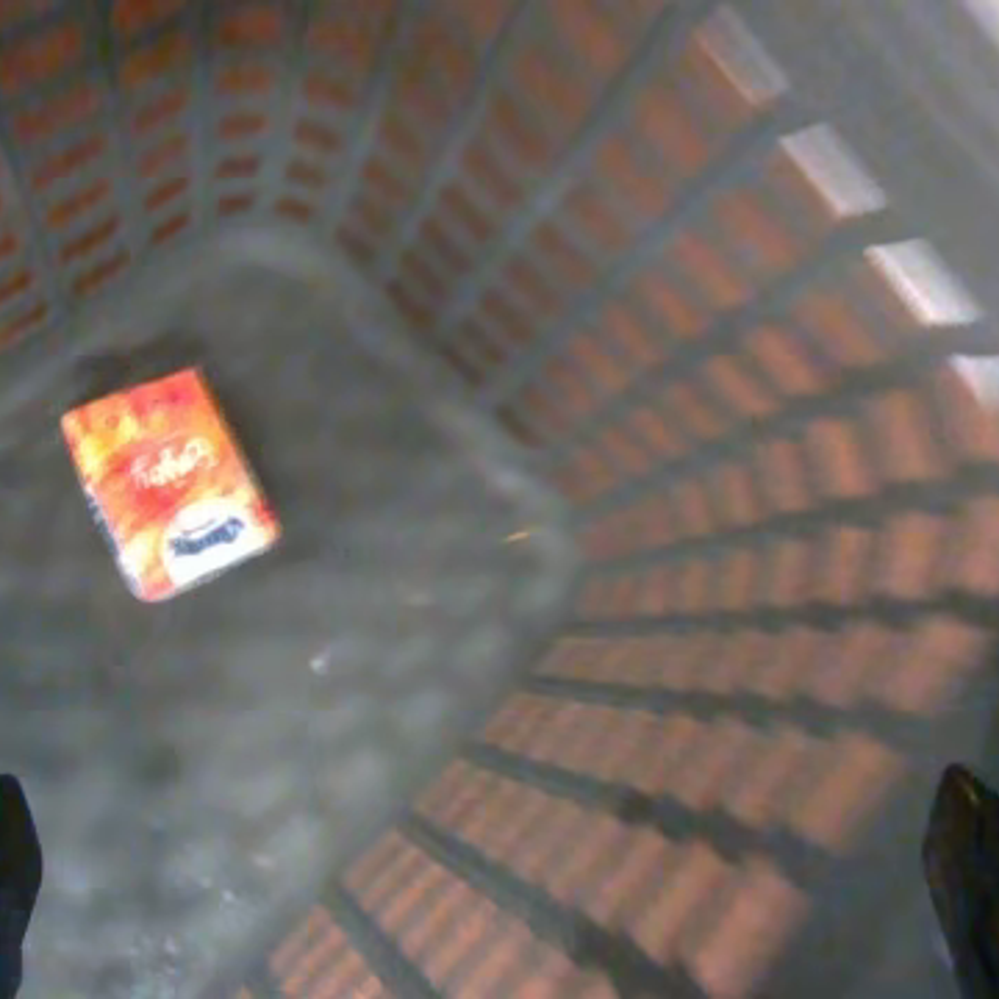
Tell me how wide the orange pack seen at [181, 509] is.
6.2 centimeters.

